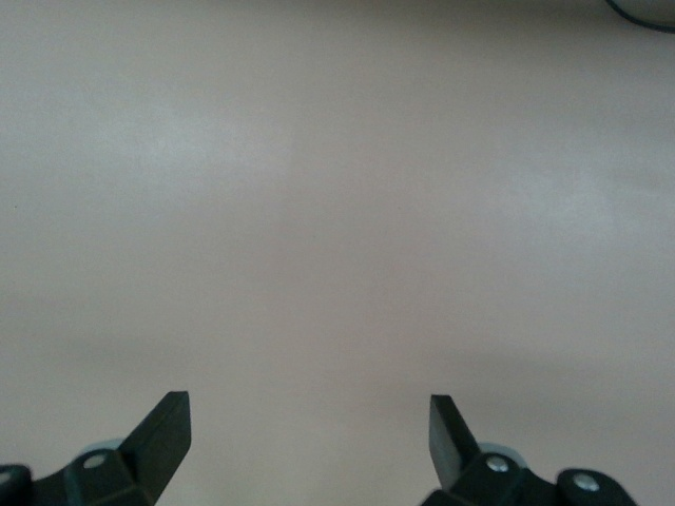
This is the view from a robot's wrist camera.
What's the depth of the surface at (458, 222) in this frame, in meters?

Depth: 0.578 meters.

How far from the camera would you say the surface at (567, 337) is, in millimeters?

Maybe 587 millimeters.

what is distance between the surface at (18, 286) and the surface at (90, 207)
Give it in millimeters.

approx 162 millimeters

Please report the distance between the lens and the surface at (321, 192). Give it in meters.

The camera is 0.579 meters from the surface at (321, 192).

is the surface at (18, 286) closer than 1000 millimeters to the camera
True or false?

True.

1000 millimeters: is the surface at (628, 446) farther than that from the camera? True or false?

False.

